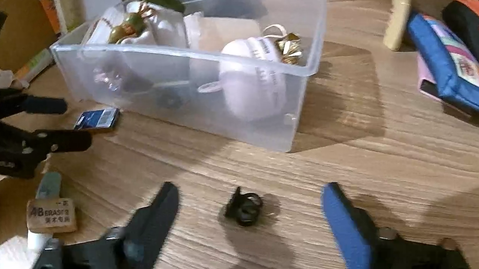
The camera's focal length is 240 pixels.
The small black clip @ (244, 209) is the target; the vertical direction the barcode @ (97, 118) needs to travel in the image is down.
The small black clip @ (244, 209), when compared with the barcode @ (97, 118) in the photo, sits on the right.
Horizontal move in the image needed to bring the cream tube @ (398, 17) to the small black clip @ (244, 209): left.
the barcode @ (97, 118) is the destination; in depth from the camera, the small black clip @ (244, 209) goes farther
